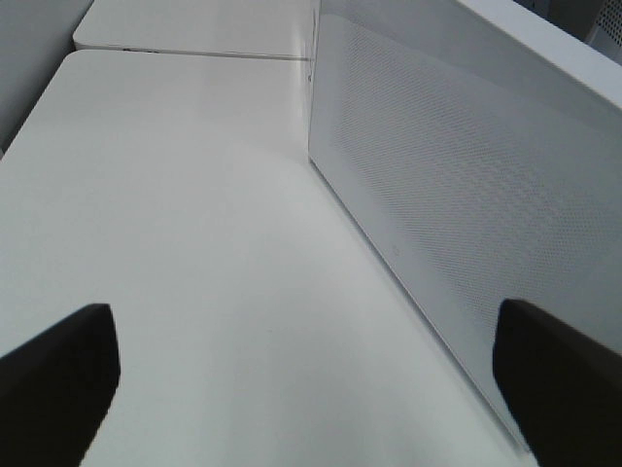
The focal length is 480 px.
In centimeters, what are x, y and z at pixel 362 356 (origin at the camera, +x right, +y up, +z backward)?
(4.4, -11.9, -39.6)

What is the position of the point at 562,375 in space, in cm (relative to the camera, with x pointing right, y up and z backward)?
(4.9, -3.2, -9.4)

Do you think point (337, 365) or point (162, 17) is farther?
point (162, 17)

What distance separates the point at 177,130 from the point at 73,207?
15.3cm

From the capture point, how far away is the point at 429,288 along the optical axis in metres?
0.399

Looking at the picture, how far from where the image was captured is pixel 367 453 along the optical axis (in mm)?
346

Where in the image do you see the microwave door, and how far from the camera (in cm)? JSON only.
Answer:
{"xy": [466, 224], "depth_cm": 32.8}

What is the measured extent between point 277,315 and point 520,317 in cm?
32.6

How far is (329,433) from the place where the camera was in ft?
1.164

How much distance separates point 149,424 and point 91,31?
24.18 inches

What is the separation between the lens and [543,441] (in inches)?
3.99

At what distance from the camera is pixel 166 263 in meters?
0.452

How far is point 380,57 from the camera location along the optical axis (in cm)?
36.4

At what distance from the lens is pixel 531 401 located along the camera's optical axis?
0.106m

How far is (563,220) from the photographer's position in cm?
25.6

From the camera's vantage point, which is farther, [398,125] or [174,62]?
[174,62]

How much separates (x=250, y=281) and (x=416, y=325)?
15.3cm

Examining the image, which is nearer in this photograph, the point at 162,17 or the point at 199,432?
the point at 199,432
